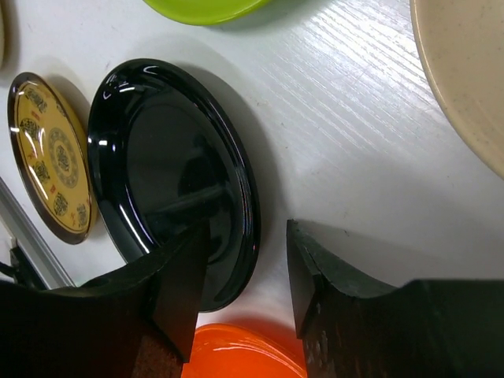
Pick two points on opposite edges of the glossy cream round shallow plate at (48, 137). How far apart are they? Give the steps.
Actual size: about 15.1 cm
Edge pixels: (33, 74), (71, 243)
Size in pixels = sqrt((71 - 33)^2 + (243 - 74)^2) = 173 px
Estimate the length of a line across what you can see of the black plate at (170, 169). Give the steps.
Actual size: about 14.3 cm
Edge pixels: (130, 60), (217, 309)
Size in pixels = sqrt((217 - 130)^2 + (309 - 60)^2) = 264 px
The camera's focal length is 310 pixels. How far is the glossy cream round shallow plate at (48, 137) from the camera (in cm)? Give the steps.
Distance from the camera = focal length * actual size / size in pixels = 310 * 15.1 / 173 = 27.1 cm
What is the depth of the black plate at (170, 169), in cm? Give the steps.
Distance from the camera = focal length * actual size / size in pixels = 310 * 14.3 / 264 = 16.8 cm
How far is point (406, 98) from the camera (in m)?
0.108
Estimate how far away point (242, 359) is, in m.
0.194
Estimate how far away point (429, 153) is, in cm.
10.8
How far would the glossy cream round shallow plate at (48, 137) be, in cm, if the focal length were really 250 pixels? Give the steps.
Distance from the camera = focal length * actual size / size in pixels = 250 * 15.1 / 173 = 21.8 cm
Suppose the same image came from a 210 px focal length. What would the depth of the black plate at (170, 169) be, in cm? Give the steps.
Distance from the camera = focal length * actual size / size in pixels = 210 * 14.3 / 264 = 11.4 cm
